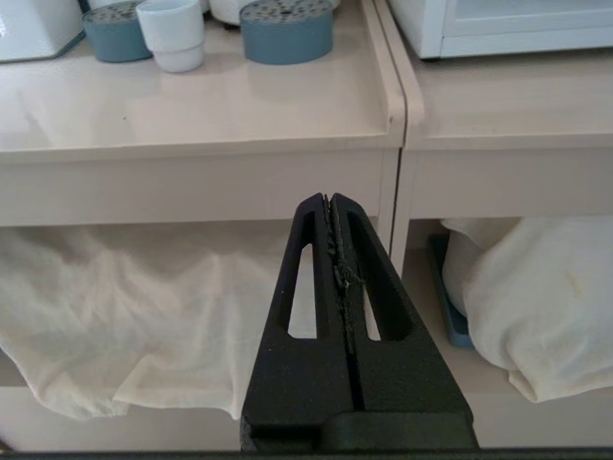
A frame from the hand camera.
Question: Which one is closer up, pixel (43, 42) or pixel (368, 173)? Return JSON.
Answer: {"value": "pixel (368, 173)"}

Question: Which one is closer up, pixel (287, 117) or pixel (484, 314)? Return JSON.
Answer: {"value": "pixel (287, 117)"}

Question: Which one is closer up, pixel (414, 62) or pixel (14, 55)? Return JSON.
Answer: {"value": "pixel (414, 62)"}

